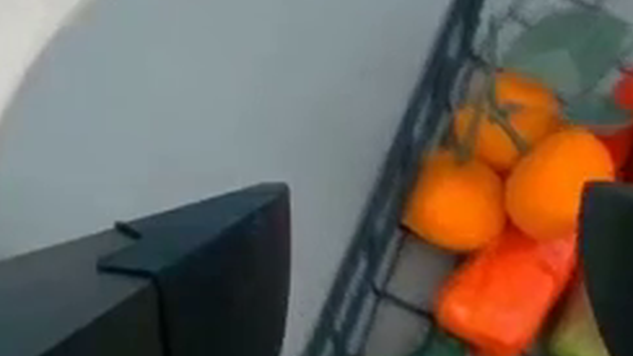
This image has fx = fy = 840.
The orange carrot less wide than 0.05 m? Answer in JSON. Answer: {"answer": true}
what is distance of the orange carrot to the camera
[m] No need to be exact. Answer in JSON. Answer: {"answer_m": 0.32}
